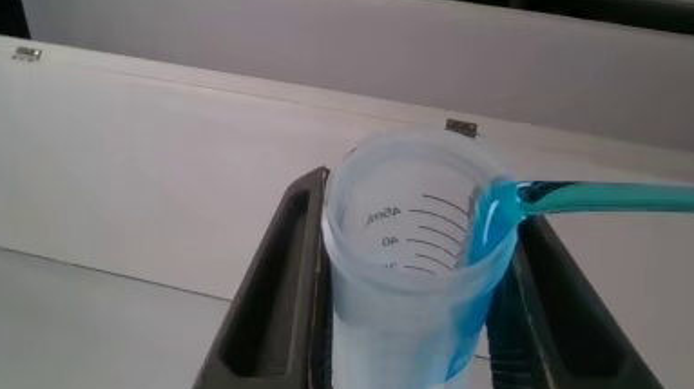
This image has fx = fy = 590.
1. Say the depth of the surface at column 647, row 219.
(A) 131.2 centimeters
(B) 81.6 centimeters
(B)
2. Estimate depth: the surface at column 162, row 359.
(A) 104.3 centimeters
(B) 156.8 centimeters
(A)
3. What's the distance to the surface at column 180, row 216 from the camera position?
(A) 161.2 centimeters
(B) 99.3 centimeters
(B)
